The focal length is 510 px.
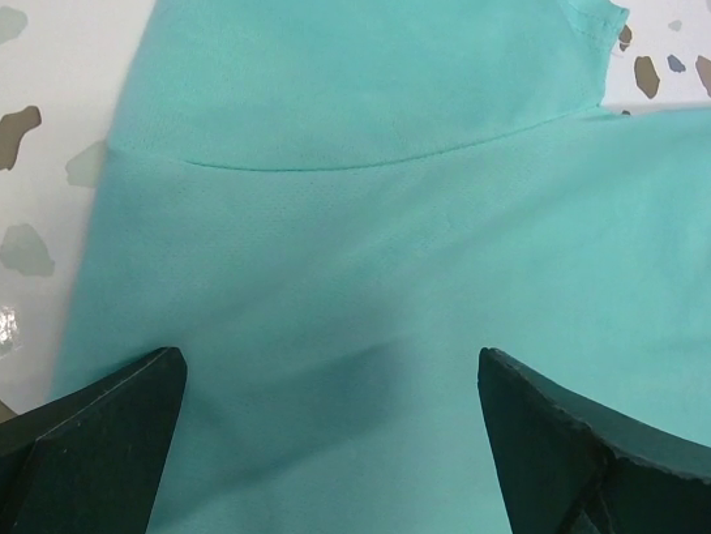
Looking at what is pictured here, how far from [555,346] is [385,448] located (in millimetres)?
82

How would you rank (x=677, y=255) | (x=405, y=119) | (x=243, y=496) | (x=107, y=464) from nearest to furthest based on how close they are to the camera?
(x=107, y=464) < (x=243, y=496) < (x=405, y=119) < (x=677, y=255)

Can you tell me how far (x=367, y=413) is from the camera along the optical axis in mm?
175

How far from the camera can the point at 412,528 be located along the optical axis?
182 millimetres

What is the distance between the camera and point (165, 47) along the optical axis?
152mm

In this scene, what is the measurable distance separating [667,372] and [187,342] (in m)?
0.210

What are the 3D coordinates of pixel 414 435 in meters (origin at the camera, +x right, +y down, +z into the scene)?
(0.021, 0.061, 0.182)

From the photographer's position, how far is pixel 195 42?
155 mm

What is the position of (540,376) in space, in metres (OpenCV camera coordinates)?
(0.042, 0.025, 0.116)

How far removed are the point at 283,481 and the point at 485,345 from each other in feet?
0.289

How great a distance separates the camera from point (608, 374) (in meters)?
0.216

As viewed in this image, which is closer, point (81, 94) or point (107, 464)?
point (107, 464)

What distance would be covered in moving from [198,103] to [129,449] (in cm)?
10.1

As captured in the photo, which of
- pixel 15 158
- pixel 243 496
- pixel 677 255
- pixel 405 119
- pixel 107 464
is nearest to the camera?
pixel 107 464

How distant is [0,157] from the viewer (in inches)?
5.38

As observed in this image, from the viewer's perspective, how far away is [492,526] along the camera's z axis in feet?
0.637

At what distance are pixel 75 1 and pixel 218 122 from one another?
5.0 cm

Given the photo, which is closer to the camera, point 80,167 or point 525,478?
point 525,478

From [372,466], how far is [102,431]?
0.102 m

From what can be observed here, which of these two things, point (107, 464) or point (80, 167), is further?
point (80, 167)

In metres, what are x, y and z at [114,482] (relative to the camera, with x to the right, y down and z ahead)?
(-0.050, 0.044, 0.104)

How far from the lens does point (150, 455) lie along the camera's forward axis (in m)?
0.122

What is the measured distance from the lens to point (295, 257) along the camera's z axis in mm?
166
